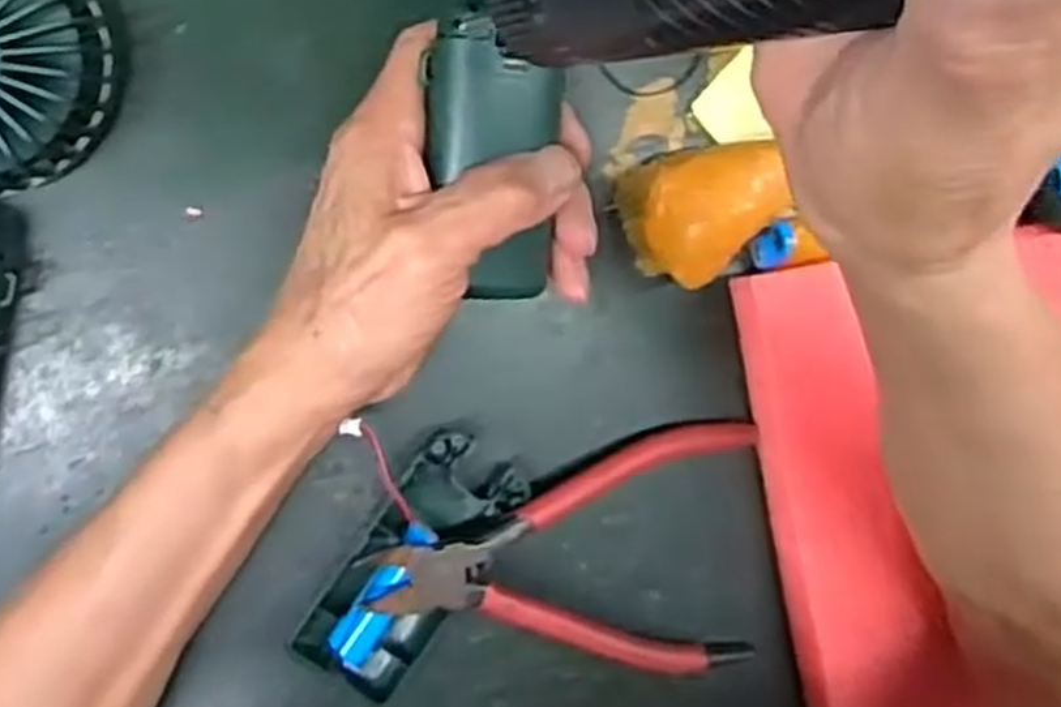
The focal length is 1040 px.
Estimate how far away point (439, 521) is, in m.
0.353
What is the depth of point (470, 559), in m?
0.355
